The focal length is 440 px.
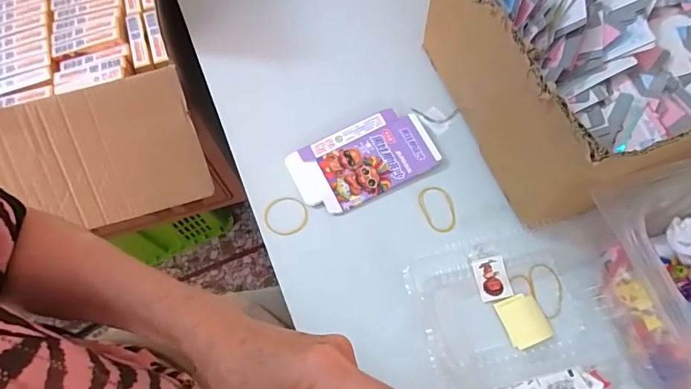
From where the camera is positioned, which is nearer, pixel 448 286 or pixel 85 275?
pixel 85 275

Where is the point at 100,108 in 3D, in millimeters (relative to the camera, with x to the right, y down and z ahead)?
(-306, -107, 553)

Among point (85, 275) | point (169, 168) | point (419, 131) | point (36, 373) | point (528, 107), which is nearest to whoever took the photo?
point (36, 373)

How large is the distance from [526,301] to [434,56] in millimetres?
289

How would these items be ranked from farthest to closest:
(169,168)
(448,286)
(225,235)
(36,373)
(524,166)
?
(225,235) > (169,168) > (448,286) > (524,166) > (36,373)

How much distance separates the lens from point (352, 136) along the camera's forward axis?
485mm

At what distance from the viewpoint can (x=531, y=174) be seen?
1.253ft

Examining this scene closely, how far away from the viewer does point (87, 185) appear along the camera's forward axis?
1.897ft

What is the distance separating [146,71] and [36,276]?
0.35 metres

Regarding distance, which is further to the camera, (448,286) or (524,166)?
(448,286)

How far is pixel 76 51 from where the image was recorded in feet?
1.91

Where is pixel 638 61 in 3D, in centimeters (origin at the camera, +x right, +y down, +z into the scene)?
(27.3, -12.3, 41.1)

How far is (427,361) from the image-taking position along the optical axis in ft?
1.33

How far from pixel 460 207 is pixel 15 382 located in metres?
0.38

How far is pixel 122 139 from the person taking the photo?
56.1cm

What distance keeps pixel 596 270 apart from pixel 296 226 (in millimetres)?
291

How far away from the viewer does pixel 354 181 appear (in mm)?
468

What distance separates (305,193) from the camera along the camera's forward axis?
1.528 ft

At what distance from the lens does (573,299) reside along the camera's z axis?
1.361ft

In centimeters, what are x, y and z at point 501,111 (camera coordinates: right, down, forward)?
(14.4, -7.6, 40.8)

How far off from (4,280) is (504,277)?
1.322ft

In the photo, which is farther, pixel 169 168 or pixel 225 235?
pixel 225 235

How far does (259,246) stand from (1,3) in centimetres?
72.9
